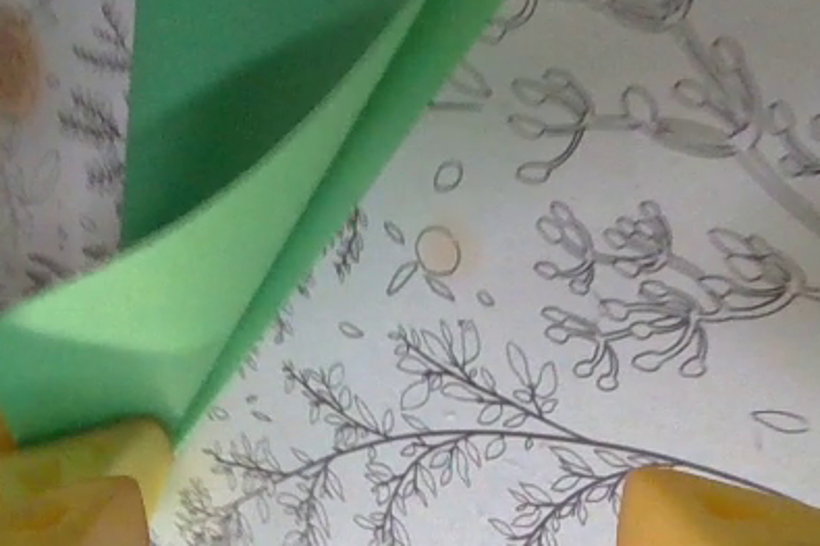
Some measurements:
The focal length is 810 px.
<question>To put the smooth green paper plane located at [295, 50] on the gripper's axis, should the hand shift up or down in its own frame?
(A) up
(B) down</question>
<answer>(A) up</answer>
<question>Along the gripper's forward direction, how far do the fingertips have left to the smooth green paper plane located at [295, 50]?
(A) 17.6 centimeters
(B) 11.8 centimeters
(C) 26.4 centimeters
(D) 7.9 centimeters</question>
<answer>(D) 7.9 centimeters</answer>
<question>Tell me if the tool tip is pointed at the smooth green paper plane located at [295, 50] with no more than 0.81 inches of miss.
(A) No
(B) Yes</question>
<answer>(A) No</answer>
